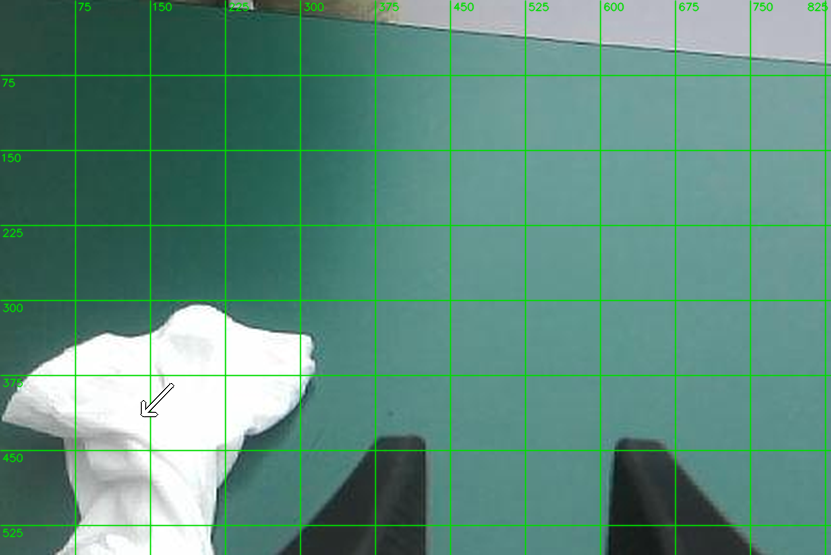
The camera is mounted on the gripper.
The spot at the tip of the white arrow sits 15.0 inches from the gripper's fingertips.
